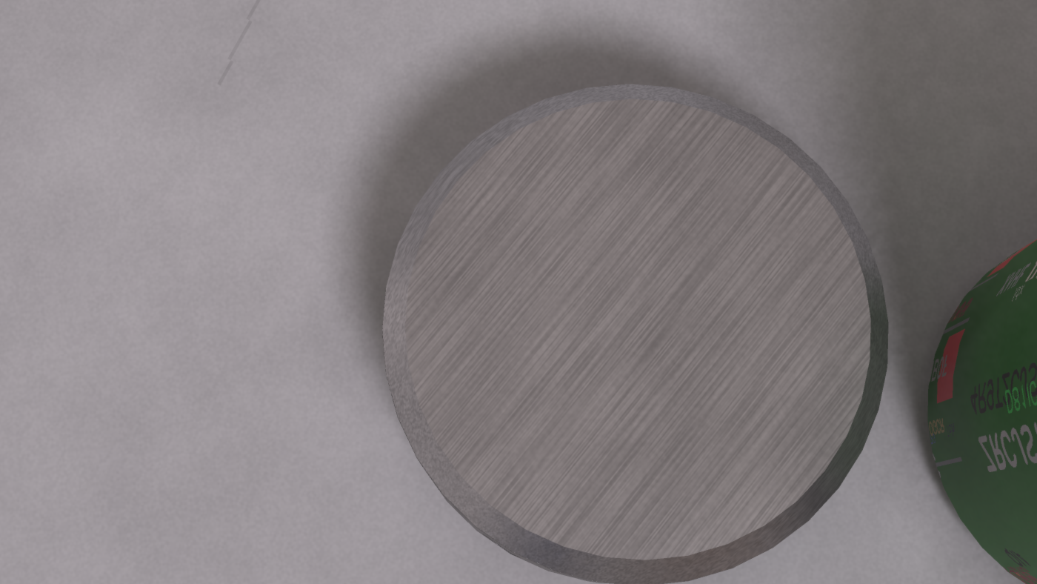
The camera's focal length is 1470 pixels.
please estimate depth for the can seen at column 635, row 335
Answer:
0.242 m
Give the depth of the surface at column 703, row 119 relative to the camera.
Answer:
0.249 m
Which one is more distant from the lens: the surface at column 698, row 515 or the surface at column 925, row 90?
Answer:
The surface at column 925, row 90
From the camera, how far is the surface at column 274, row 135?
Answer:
0.284 m
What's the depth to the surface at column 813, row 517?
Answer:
0.272 m
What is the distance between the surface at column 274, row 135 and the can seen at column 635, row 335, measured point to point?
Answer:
0.087 m
